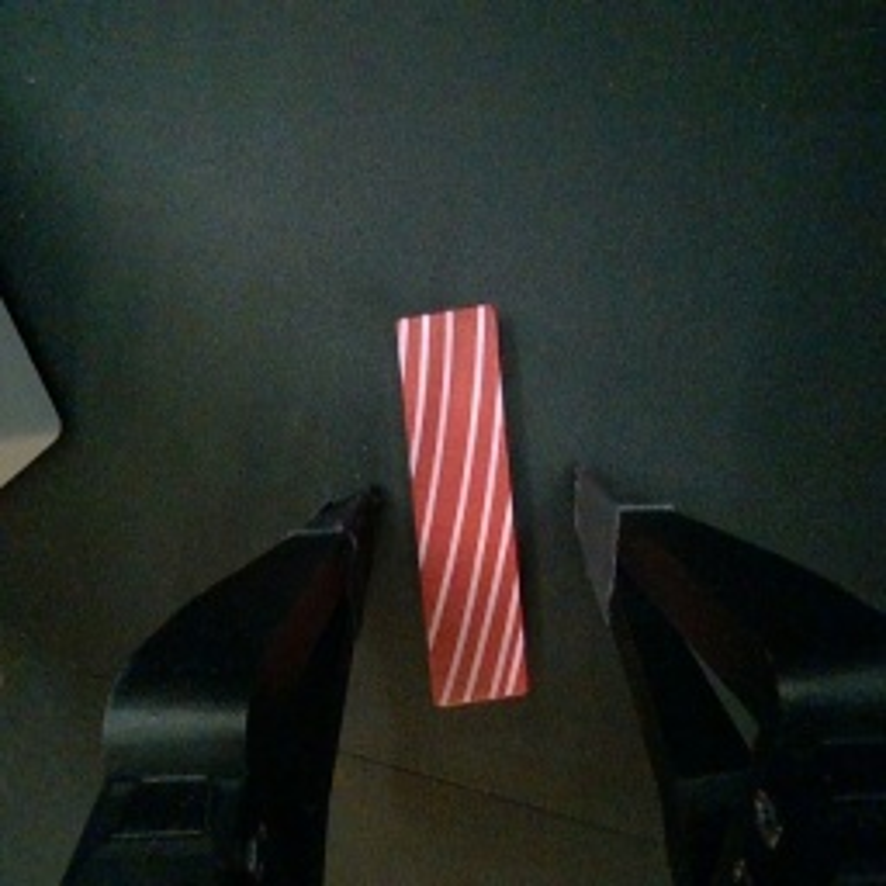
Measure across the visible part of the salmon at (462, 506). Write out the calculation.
Physical size ≈ 2.7 cm
Opposite edges: (412, 511), (512, 502)
Apparent size = sqrt((512 - 412)^2 + (511 - 502)^2) = 100 px
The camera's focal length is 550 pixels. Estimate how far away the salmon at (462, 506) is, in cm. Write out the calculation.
Depth = focal length * physical size / apparent size = 550 * 2.7 / 100 = 14.8 cm
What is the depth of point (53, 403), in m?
0.166
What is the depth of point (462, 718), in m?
0.162
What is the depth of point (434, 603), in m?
0.146
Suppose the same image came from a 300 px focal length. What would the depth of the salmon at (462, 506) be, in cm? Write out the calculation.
Depth = focal length * physical size / apparent size = 300 * 2.7 / 100 = 8.1 cm
